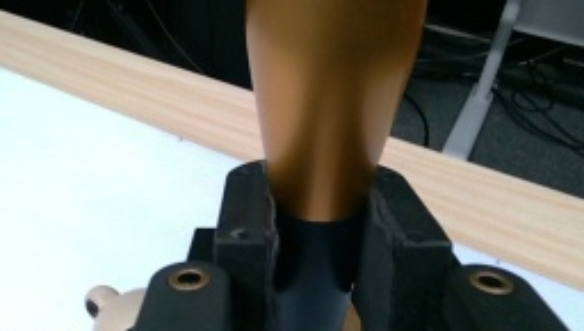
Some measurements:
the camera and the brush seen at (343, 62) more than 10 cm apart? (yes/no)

no

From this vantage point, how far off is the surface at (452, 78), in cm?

about 176.4 cm

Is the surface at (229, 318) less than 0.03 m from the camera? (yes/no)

no

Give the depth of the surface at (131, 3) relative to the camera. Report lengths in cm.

about 133.5 cm

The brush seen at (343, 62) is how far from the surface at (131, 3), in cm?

about 141.5 cm

